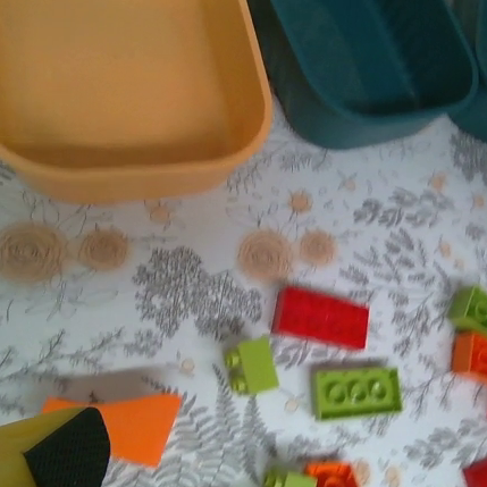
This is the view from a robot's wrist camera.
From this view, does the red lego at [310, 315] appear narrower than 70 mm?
yes
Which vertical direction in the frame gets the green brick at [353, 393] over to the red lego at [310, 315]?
up
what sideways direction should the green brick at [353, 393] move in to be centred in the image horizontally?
left
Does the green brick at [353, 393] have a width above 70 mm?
no
